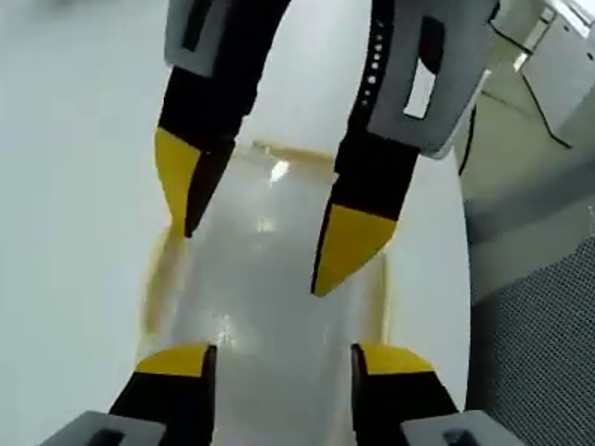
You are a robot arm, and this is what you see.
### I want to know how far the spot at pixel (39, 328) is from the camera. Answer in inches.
approximately 6.8 in

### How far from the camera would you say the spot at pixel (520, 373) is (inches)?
approximately 8.1 in

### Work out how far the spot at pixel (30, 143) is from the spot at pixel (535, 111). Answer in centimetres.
approximately 293.4 cm

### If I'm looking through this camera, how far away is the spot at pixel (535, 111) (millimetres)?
approximately 1956 mm

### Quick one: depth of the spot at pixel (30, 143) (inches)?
approximately 9.3 in

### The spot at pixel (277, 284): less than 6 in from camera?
no

